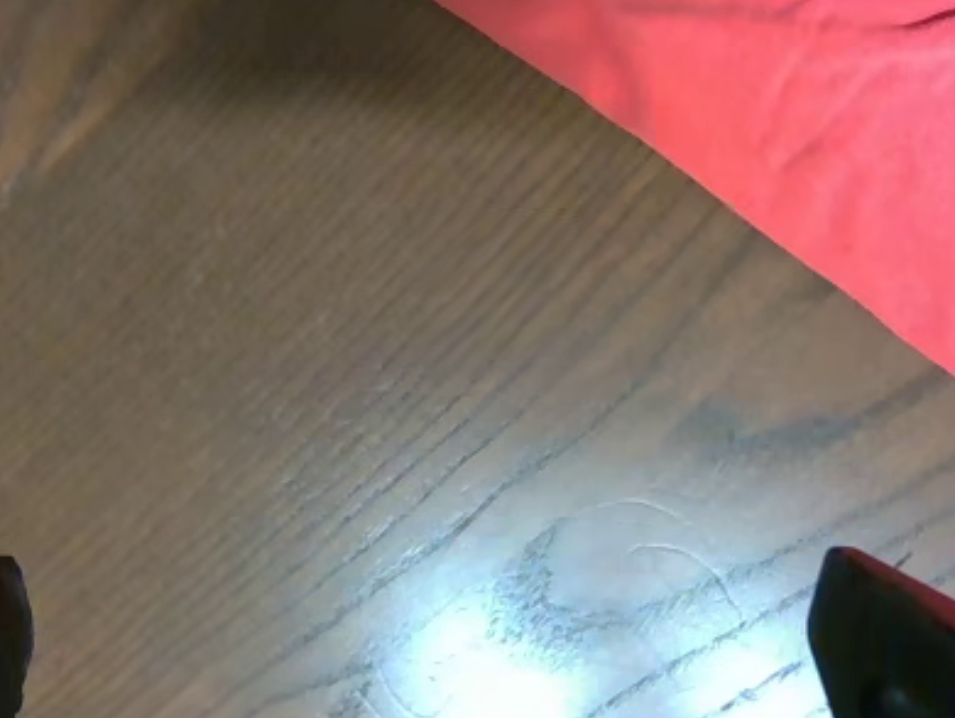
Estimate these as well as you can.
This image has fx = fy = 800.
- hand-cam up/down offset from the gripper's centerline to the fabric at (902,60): Up by 2 inches.
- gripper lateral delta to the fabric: Right by 5 inches.
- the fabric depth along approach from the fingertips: 6 inches.
